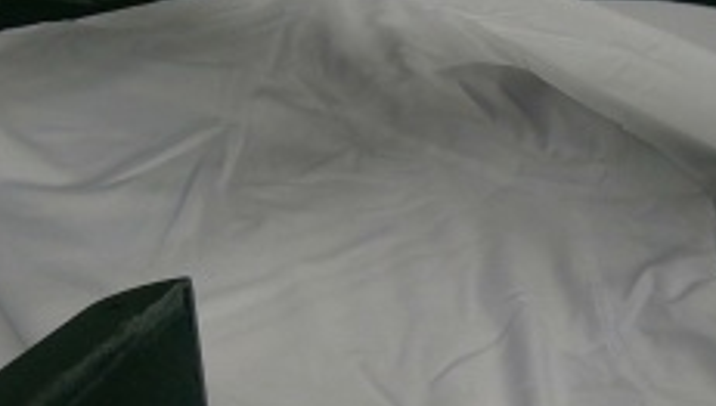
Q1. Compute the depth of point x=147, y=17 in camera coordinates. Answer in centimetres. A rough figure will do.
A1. Around 34 cm

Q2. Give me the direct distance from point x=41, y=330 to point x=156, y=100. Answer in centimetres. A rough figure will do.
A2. Around 12 cm

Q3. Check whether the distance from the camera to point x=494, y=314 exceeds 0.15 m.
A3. Yes

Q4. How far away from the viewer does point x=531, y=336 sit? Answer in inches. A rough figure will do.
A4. Around 8 in

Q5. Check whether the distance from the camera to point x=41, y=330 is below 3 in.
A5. No

